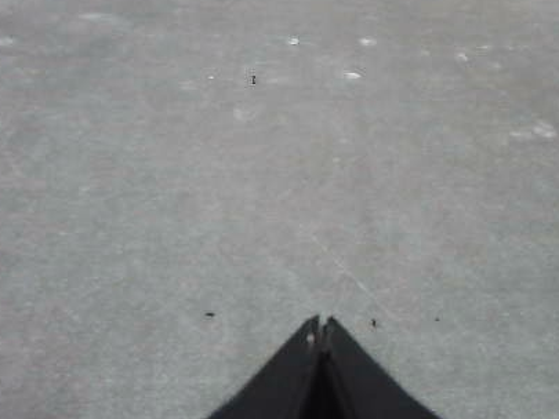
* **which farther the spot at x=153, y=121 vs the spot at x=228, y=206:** The spot at x=153, y=121
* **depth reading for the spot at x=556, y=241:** 31.6 cm
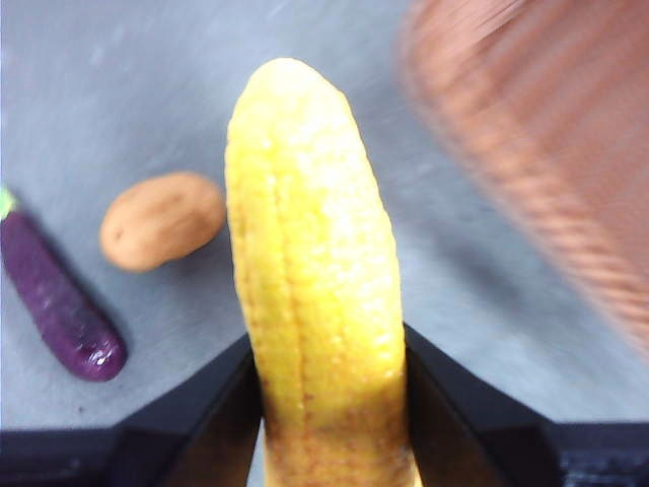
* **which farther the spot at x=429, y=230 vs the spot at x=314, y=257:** The spot at x=429, y=230
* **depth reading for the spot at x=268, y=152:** 10.3 cm
